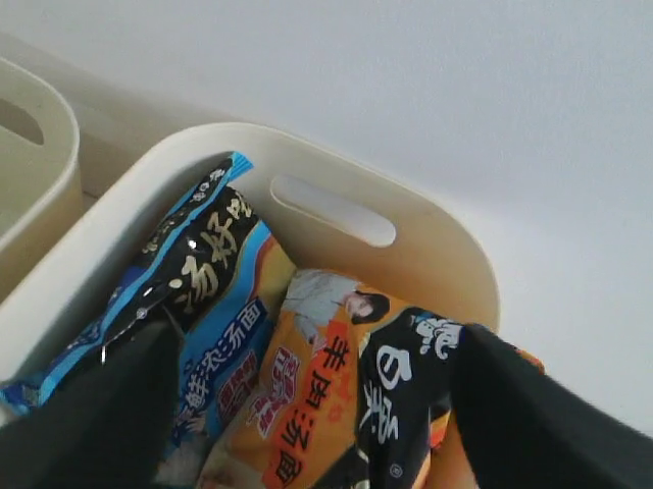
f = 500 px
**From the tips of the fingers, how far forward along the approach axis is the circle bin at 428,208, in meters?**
0.131

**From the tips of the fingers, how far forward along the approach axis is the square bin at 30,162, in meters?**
0.185

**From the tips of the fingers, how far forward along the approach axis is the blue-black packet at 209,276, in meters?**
0.110

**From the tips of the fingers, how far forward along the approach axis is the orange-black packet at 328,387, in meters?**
0.075

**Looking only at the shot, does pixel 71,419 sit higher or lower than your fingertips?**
lower

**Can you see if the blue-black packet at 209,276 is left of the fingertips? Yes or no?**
yes

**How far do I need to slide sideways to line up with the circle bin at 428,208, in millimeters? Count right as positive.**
+53

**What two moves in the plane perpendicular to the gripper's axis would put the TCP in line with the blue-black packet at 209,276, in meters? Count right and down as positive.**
-0.052, +0.034

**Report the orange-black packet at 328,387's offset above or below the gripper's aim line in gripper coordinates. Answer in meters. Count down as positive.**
+0.069

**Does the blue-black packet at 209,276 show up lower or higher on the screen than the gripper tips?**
higher

